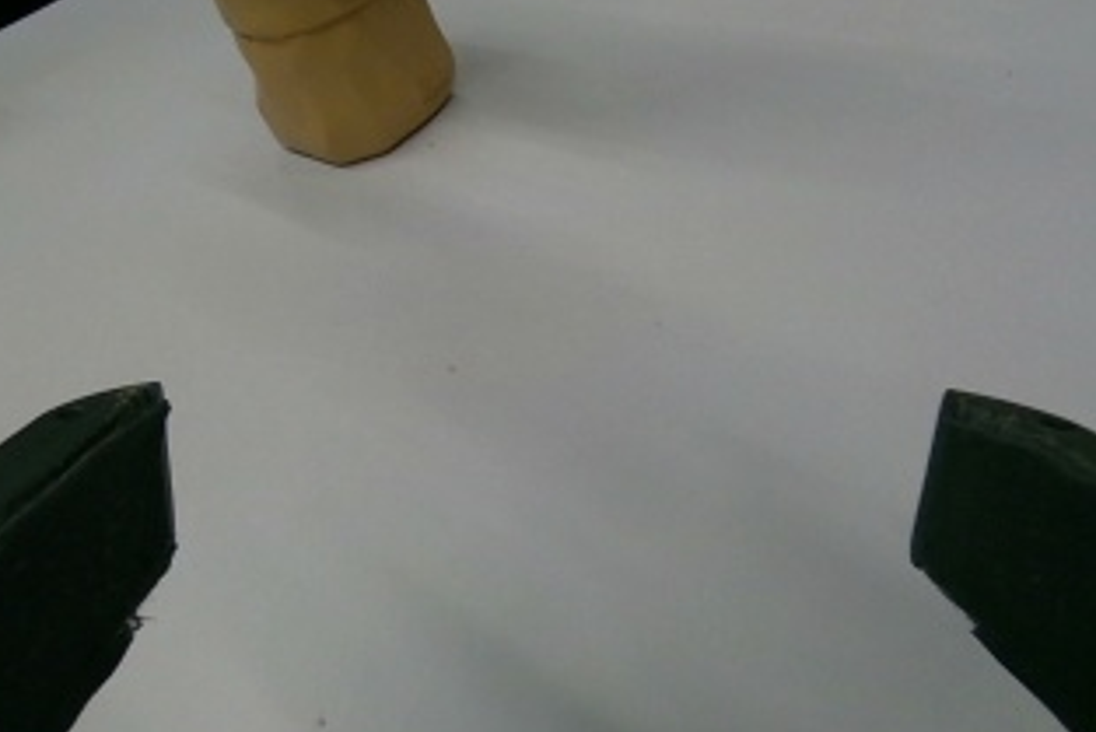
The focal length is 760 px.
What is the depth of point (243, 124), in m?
0.36
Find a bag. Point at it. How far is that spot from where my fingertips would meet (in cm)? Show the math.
Where the fingertips would meet: at (524, 394), depth ≈ 11.2 cm
Bag: at (337, 50), depth ≈ 28.0 cm
Ahead = object depth − fingertip depth = 28.0 − 11.2 = 16.8 cm
Right of the fingertips ≈ -5.5 cm
Down from the fingertips ≈ -11.7 cm
Total distance = √(ahead² + right² + down²) = √(16.8² + (-5.5)² + (-11.7)²) = 21.2 cm
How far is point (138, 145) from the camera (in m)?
0.37
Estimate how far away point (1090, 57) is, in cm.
25.6
